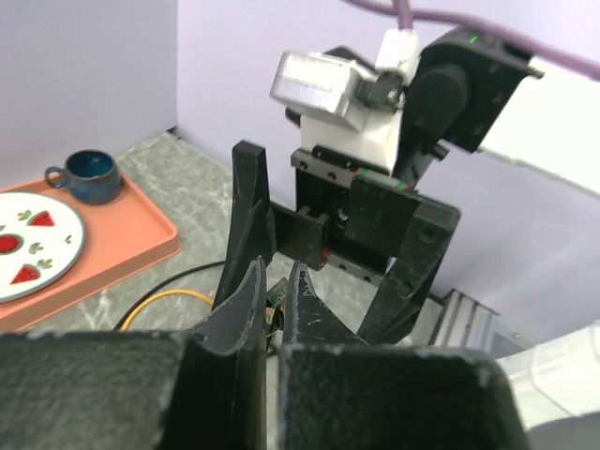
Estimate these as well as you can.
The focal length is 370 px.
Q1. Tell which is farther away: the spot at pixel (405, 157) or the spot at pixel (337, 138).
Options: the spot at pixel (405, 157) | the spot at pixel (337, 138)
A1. the spot at pixel (405, 157)

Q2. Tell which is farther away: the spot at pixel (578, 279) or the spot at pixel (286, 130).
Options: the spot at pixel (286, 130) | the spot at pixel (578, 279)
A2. the spot at pixel (286, 130)

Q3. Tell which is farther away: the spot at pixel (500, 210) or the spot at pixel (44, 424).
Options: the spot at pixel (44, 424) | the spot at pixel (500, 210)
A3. the spot at pixel (500, 210)

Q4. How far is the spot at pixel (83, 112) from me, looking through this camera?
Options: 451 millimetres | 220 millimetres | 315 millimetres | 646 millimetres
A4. 646 millimetres

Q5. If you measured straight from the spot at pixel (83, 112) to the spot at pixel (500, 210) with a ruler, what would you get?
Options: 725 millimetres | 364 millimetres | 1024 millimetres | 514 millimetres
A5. 725 millimetres

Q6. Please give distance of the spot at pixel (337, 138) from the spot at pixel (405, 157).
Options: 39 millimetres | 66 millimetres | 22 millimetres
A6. 66 millimetres

